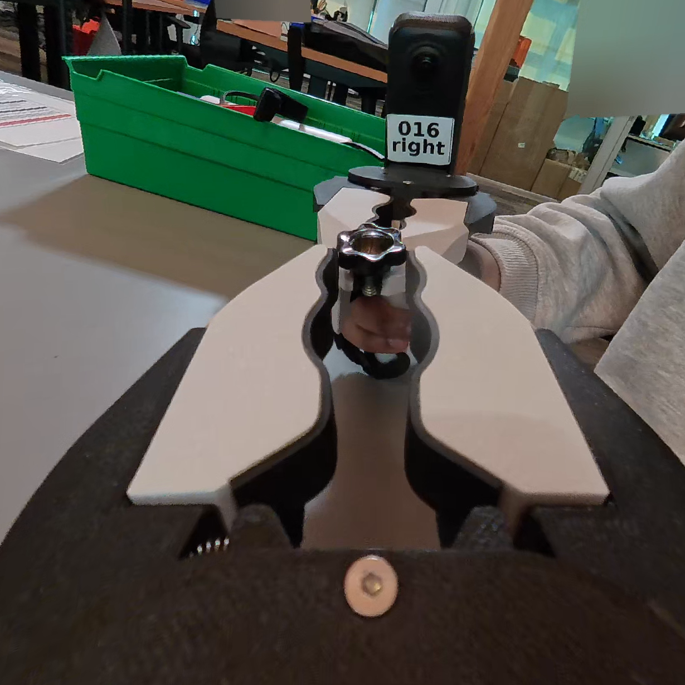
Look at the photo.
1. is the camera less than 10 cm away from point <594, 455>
yes
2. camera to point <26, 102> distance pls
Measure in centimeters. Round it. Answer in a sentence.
Relative to the camera, point <26, 102> sits at a depth of 55 cm.
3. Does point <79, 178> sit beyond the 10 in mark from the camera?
yes
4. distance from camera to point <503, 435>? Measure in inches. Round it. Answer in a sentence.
From the viewpoint of this photo, point <503, 435> is 3 in away.
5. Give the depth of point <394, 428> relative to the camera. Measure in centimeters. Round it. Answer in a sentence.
Point <394, 428> lies at roughly 27 cm from the camera.
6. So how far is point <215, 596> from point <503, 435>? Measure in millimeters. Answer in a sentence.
The direct distance between point <215, 596> and point <503, 435> works out to 45 mm.
